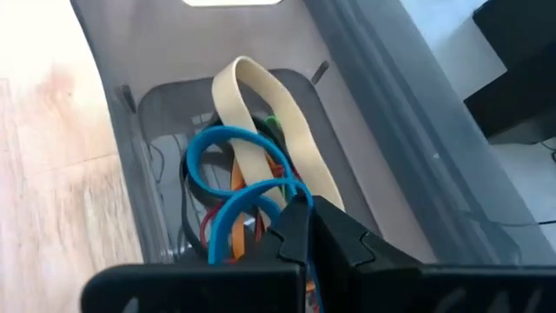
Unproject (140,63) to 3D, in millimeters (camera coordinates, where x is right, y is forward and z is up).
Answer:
(-86, 172, 59)

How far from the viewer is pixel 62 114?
149 millimetres

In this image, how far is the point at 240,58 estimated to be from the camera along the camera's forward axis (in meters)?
0.15

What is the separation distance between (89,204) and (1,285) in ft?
0.14

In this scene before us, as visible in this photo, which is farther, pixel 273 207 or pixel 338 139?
pixel 338 139

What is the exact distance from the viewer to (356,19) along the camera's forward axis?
21.4 cm

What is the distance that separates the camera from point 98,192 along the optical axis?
140 mm

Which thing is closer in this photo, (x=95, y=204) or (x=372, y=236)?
(x=372, y=236)

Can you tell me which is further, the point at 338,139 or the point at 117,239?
the point at 338,139

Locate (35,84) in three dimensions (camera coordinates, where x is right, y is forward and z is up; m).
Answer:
(-0.132, 0.150, 0.040)

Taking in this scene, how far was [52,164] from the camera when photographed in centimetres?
13.9

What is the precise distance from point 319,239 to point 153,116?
0.12 m

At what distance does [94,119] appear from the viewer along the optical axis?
153mm

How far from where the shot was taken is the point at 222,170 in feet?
0.51

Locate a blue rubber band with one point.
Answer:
(221,165)

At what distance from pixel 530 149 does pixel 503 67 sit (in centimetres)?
58.8

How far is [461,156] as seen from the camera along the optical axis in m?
0.13
